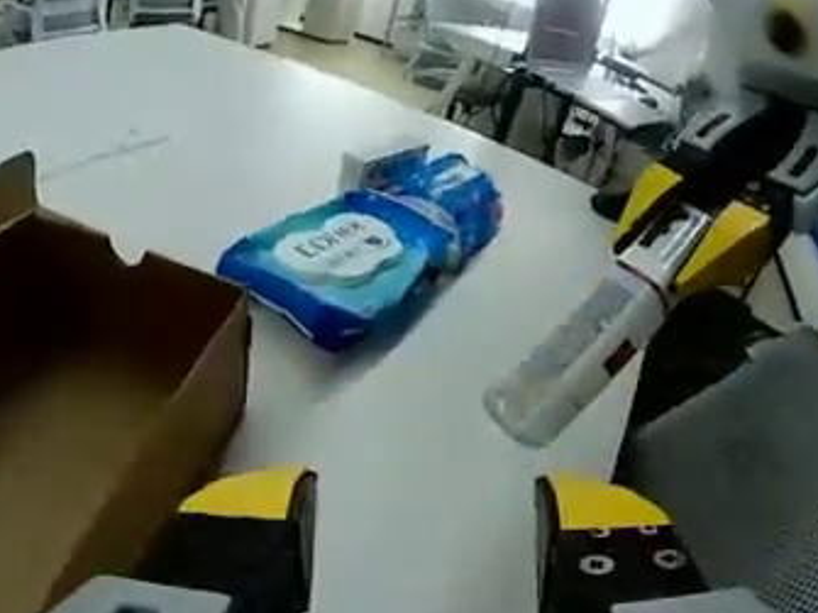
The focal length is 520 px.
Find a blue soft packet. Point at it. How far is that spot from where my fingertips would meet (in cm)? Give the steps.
Where the fingertips would meet: pixel (415, 433), depth ≈ 12.4 cm
Blue soft packet: pixel (345, 267), depth ≈ 36.1 cm
Forward = object depth - fingertip depth = 36.1 - 12.4 = 23.7 cm
Right of the fingertips ≈ -5.4 cm
Down from the fingertips ≈ -2.7 cm
Straight-line distance = √(forward² + right² + down²) = √(23.7² + (-5.4)² + (-2.7)²) = 24.5 cm
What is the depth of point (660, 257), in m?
0.198
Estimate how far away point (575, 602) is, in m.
0.062
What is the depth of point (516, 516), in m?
0.267
